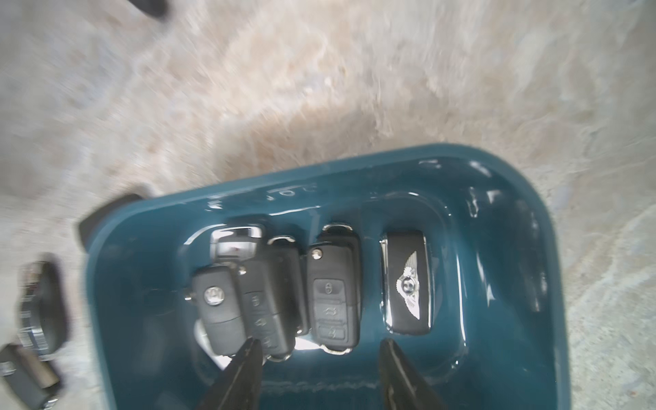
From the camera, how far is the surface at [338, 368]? about 0.185 metres
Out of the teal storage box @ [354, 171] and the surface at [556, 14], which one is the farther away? the surface at [556, 14]
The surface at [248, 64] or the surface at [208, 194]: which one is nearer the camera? the surface at [208, 194]
